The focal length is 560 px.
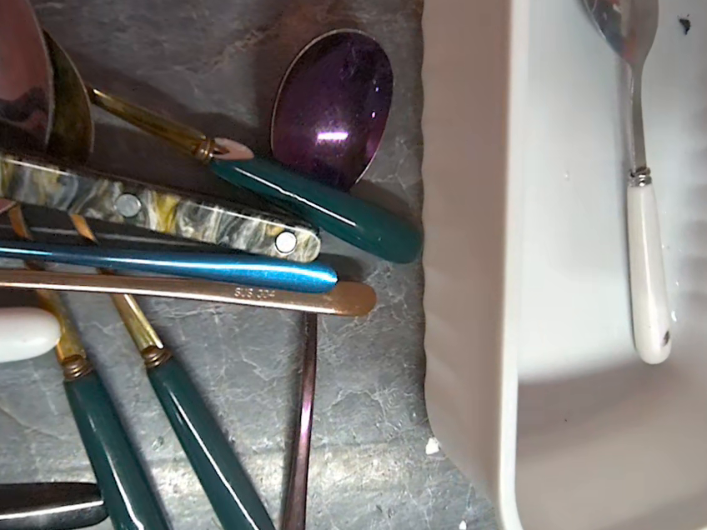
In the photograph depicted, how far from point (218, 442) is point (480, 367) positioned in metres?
0.088

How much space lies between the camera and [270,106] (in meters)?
0.184

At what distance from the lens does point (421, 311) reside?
22.2cm

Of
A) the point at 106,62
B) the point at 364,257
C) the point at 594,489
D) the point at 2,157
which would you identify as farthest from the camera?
the point at 594,489

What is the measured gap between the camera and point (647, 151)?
255 millimetres

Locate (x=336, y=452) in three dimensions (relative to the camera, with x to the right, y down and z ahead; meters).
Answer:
(-0.007, 0.069, 0.217)

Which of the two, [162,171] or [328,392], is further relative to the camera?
[328,392]

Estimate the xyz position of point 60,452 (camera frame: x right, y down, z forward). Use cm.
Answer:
(-9.4, 5.6, 17.3)

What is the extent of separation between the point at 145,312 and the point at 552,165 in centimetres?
16.7

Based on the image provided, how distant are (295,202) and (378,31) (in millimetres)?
65

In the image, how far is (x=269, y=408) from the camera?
0.202 m

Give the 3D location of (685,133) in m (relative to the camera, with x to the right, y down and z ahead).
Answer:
(0.147, -0.055, 0.260)

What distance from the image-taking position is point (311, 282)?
0.180m

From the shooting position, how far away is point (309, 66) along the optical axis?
0.164 metres

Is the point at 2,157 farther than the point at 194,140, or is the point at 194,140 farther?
the point at 194,140

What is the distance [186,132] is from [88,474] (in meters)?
0.109

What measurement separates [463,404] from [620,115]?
0.142m

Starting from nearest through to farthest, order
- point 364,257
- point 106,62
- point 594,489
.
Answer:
point 106,62
point 364,257
point 594,489

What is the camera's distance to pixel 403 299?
8.56 inches

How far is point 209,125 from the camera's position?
177mm

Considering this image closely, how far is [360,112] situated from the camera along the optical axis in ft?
0.566

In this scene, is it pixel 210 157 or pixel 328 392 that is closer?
pixel 210 157

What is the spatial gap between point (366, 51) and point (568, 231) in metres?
0.125
